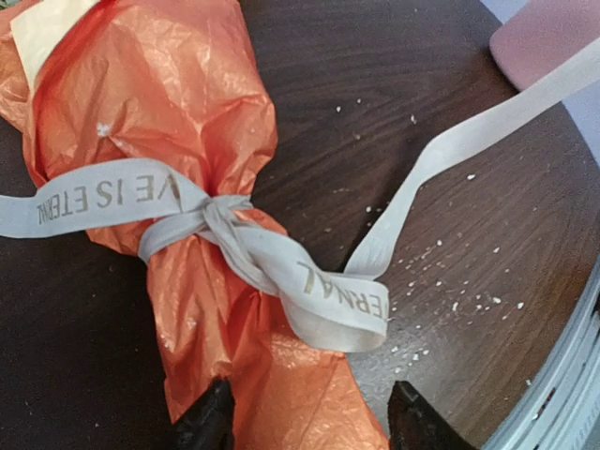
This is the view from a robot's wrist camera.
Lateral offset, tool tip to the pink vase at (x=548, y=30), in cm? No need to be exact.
27cm right to line up with the pink vase at (x=548, y=30).
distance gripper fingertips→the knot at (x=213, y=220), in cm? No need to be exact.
The gap is 7cm.
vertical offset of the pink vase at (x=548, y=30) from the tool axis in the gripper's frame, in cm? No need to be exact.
In the gripper's frame, the vertical correction needed to align with the pink vase at (x=548, y=30) is 20cm up.
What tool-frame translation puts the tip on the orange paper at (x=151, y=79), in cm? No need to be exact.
Shift 7cm left, 10cm up and 7cm forward.
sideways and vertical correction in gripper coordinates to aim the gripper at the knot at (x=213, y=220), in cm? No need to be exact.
Aligning the claw with the knot at (x=213, y=220) in the gripper's own frame takes 3cm left and 5cm up.
